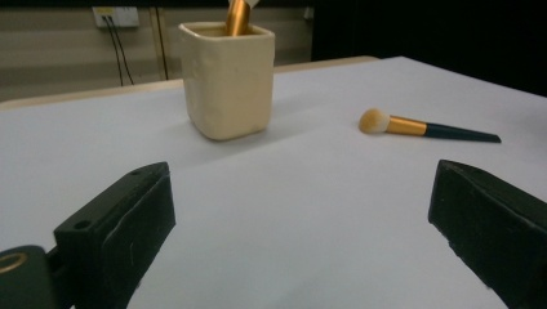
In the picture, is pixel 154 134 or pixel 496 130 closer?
pixel 154 134

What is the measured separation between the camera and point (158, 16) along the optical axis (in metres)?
1.317

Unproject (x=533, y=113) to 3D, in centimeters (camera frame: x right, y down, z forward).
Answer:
(40.1, -6.3, 42.9)

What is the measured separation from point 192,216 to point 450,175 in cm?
18.0

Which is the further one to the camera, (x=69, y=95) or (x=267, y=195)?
(x=69, y=95)

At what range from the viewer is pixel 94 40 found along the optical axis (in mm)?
1215

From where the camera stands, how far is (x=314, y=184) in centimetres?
25.6

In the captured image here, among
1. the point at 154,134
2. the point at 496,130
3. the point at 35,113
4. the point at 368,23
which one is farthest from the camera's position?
the point at 368,23

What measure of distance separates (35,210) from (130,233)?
0.678ft

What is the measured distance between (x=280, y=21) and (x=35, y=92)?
1306 millimetres

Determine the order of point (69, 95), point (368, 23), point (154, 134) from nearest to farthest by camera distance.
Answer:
point (154, 134)
point (69, 95)
point (368, 23)

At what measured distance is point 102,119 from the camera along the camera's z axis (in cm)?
33.7

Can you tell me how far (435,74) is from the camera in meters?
0.582

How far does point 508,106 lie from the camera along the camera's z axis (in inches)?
17.78

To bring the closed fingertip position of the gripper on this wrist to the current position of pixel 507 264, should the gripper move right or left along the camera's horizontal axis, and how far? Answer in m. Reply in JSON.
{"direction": "right", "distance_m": 0.045}

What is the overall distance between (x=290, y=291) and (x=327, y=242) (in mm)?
47

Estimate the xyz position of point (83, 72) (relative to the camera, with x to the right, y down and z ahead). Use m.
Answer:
(-0.858, -0.369, 1.250)

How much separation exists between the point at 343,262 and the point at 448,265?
7.3 centimetres

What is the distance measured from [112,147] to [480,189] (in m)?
0.309

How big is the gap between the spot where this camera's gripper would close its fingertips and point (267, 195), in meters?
0.131

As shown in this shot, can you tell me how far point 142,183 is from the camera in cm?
7.5

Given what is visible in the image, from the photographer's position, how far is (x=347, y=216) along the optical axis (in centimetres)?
22.5

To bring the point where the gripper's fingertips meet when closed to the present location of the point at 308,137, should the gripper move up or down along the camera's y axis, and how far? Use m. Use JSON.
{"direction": "up", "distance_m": 0.028}

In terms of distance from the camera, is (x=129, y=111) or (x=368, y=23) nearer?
(x=129, y=111)

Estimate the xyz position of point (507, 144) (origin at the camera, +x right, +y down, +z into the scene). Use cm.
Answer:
(29.0, -1.2, 34.5)

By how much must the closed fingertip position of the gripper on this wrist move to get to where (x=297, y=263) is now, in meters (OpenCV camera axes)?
(0.006, 0.065, 0.072)

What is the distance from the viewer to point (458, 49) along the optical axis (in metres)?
1.086
